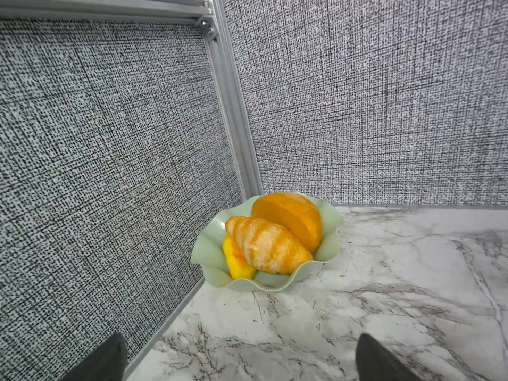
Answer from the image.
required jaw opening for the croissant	6.3 cm
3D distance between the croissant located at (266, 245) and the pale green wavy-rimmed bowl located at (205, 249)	9.6 cm
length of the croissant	11.6 cm
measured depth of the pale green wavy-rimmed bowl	34.1 cm
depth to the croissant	29.6 cm
